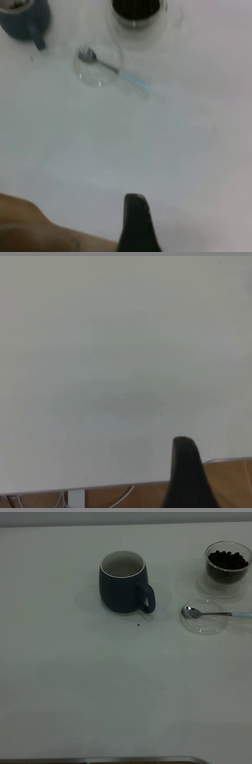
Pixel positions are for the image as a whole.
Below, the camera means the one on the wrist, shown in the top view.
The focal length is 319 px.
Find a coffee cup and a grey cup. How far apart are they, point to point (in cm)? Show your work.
Coffee cup: at (136, 12), depth ~ 50.1 cm
Grey cup: at (23, 15), depth ~ 50.0 cm
Difference across the image ~ 17.6 cm
Depth difference = 50.1 - 50.0 = 0.1 cm
Straight-line distance = sqrt(difference across the image**2 + depth difference**2) = sqrt(17.6**2 + 0.1**2) = 17.6 cm
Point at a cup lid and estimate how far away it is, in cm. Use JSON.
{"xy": [97, 65], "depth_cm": 56.1}
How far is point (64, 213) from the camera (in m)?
0.509
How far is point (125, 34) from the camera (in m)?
0.546
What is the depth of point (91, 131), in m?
0.536
